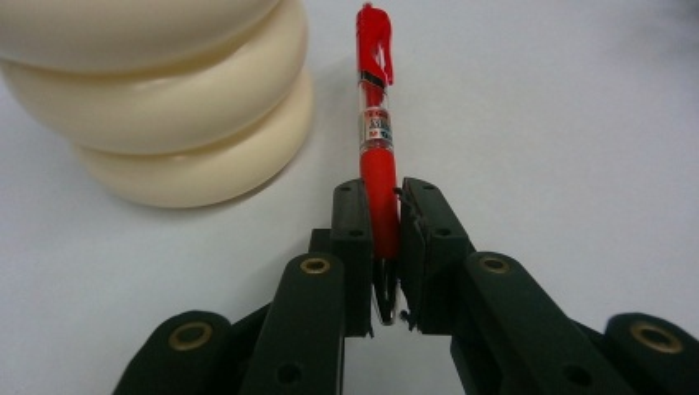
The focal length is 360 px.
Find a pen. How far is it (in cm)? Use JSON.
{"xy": [375, 65], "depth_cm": 12.7}
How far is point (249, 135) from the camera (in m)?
0.131
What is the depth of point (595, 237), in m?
0.146
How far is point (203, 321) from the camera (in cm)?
6.1
